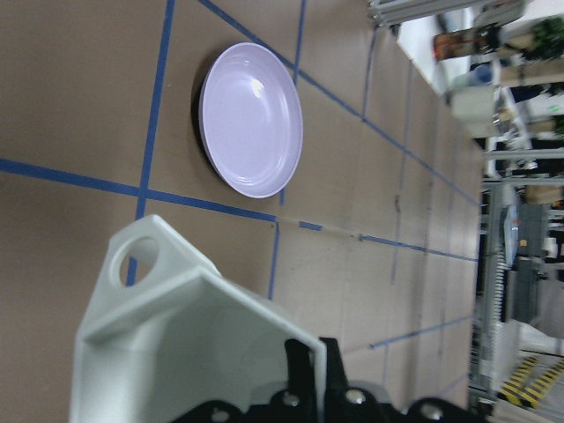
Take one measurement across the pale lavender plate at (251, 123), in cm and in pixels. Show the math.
True size ≈ 20.3 cm
Edges: (233, 46), (268, 196)
Size in the image = √((268 − 233)² + (196 − 46)²) = 154 px
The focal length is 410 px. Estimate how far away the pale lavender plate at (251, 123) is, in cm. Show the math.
Distance from the camera = focal length × true size / size in the image = 410 × 20.3 / 154 = 54.0 cm
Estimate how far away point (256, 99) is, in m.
0.575
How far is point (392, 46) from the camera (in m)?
1.015
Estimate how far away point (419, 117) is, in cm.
121.9
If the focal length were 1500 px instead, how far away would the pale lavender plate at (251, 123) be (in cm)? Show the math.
Distance from the camera = focal length × true size / size in the image = 1500 × 20.3 / 154 = 197.7 cm
